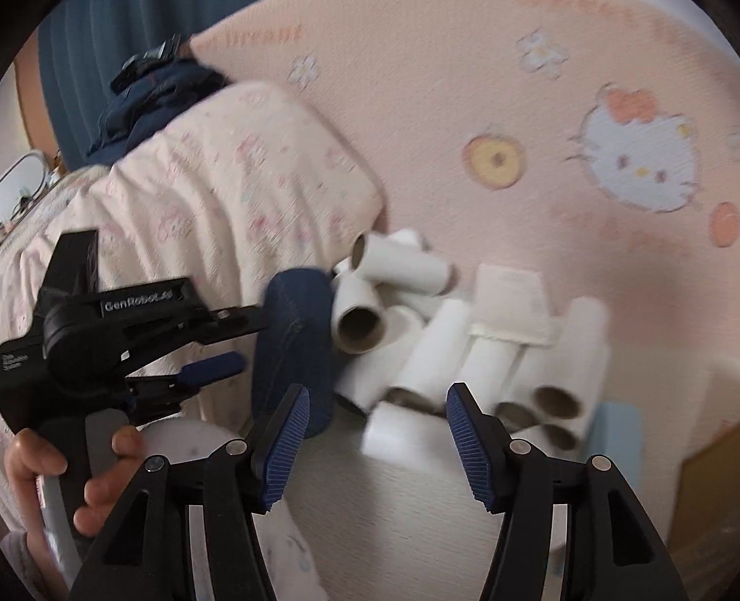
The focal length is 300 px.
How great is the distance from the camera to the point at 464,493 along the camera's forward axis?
0.685 feet

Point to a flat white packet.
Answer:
(511, 304)

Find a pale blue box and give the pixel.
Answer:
(619, 429)

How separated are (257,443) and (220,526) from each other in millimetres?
33

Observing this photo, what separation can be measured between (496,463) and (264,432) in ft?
0.223

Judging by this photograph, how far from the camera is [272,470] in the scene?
6.8 centimetres

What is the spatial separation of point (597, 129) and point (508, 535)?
35.1 centimetres

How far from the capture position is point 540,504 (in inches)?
1.86

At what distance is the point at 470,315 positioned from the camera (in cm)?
27.6

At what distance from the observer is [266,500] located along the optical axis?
6.0 cm

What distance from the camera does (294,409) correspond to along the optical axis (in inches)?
3.73

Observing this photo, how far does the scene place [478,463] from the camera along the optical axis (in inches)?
2.87

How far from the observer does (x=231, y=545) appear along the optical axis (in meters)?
0.038

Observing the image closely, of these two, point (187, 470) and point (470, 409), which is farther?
point (470, 409)

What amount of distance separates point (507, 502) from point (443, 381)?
189 millimetres

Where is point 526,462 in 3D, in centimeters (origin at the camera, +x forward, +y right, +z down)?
(6.3, 4.2, 4.3)

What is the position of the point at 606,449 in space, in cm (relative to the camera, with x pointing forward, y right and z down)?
(17.2, 20.6, 12.8)
